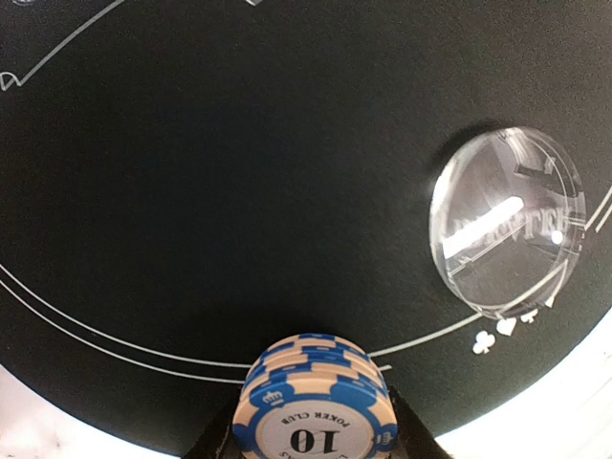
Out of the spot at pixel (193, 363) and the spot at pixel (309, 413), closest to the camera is the spot at pixel (309, 413).
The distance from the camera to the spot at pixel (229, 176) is 3 inches.
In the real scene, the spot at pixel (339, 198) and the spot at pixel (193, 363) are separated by 3 inches, point to point.
